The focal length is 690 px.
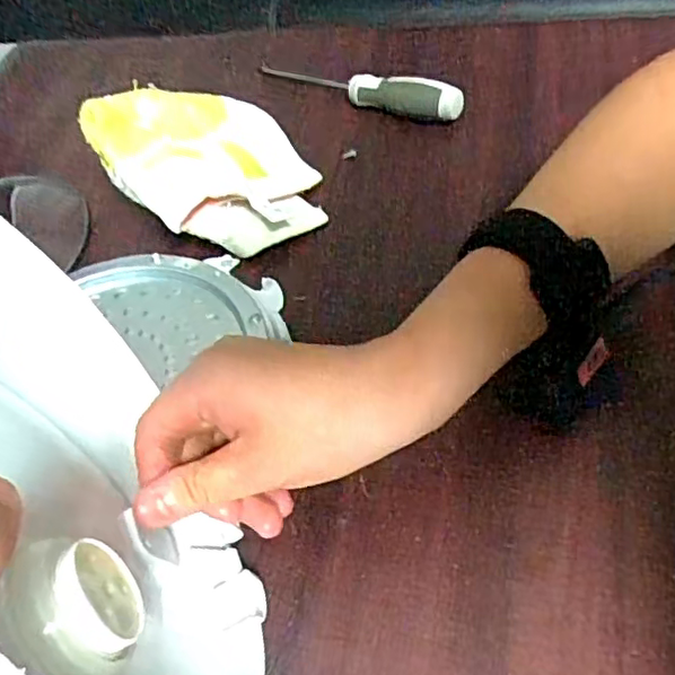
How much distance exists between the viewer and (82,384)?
29.7 cm

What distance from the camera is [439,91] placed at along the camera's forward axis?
0.48m

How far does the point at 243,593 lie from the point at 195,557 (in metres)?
0.03

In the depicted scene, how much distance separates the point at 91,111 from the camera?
436 millimetres

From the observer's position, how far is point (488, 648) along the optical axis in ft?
0.92

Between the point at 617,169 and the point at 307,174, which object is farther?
the point at 307,174

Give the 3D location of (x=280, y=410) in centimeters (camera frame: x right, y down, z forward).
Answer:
(-2.1, 2.7, 25.8)

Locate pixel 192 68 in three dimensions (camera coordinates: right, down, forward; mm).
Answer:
(-127, -236, 603)

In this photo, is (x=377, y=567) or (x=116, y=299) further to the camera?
(x=116, y=299)

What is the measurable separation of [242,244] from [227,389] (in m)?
0.20

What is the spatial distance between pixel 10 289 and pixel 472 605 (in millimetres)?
233

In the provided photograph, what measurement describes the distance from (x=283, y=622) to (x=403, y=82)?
37.6 cm

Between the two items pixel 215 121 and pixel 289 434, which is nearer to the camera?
pixel 289 434

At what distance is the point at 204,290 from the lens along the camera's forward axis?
16.23 inches

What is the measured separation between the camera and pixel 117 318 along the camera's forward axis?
41.9 cm

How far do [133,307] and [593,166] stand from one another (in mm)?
272

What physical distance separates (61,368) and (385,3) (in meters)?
0.34

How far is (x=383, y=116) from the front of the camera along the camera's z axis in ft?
1.70

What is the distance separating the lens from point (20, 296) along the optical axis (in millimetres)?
283

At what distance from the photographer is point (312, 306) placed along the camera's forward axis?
417mm

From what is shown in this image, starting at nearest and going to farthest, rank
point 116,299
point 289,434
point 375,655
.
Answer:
point 289,434 → point 375,655 → point 116,299

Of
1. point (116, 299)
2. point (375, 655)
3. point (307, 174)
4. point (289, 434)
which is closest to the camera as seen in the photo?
point (289, 434)

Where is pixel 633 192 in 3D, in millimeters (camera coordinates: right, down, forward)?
(135, -66, 314)
